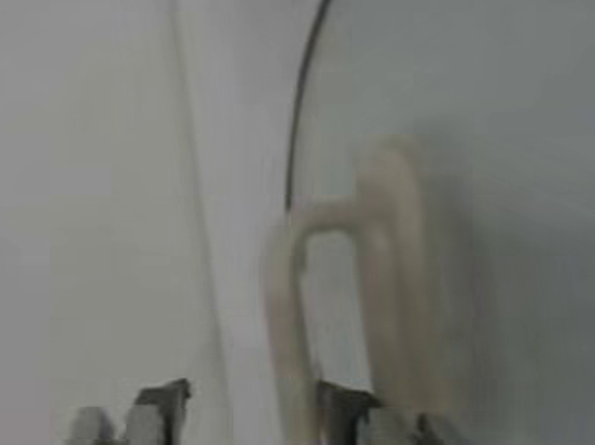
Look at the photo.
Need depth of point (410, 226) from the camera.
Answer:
About 9.8 in
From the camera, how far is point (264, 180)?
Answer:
About 14.8 in
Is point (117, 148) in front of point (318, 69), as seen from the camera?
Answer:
No
